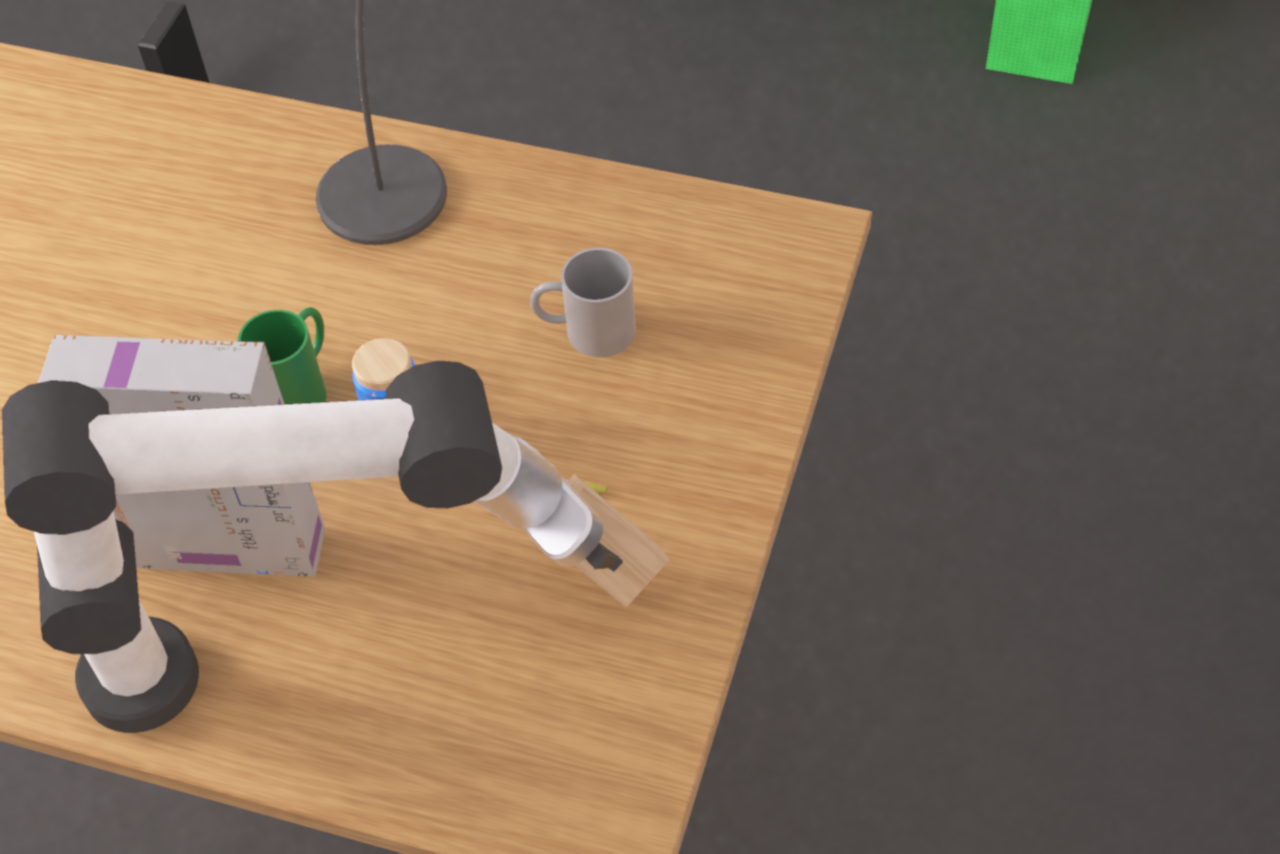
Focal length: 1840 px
distance from the surface at x=603, y=238 to the mug at x=594, y=318? Answer in a sentence.
The straight-line distance between the surface at x=603, y=238 and the mug at x=594, y=318 is 19 cm.

how far away is the surface at x=570, y=304 from the camera in this shot
Answer in a sentence.
From the lens, the surface at x=570, y=304 is about 197 cm away.

Tell me the distance between the camera and the mug at x=594, y=318. Answer in a sentence.
The mug at x=594, y=318 is at a depth of 197 cm.

Checking: how far is the surface at x=208, y=449 from the surface at x=455, y=805? Answer in a sentence.
The segment joining the surface at x=208, y=449 and the surface at x=455, y=805 has a length of 44 cm.

How far into the scene is the surface at x=102, y=664, counting from the camera? Answer in a sentence.
From the viewpoint of this photo, the surface at x=102, y=664 is 171 cm away.

How far off is the surface at x=455, y=805 from whoever took this picture? Answer in a sentence.
In this image, the depth of the surface at x=455, y=805 is roughly 172 cm.

